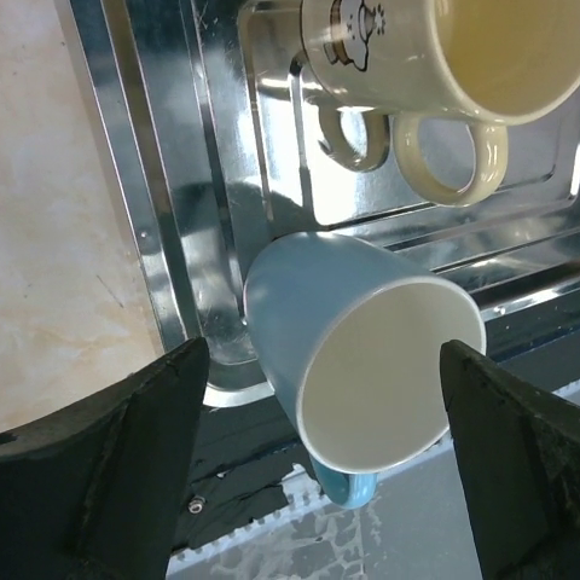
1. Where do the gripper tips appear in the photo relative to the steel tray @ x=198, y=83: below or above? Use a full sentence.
The gripper tips appear below the steel tray @ x=198, y=83 in the photo.
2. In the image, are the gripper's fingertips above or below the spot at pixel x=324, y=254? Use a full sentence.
The gripper's fingertips appear below the spot at pixel x=324, y=254 in the image.
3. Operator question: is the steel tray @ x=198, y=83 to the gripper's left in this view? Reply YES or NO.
YES.
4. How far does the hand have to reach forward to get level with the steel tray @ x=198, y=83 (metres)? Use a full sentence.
To be level with the steel tray @ x=198, y=83, the gripper must still advance 0.118 metres.
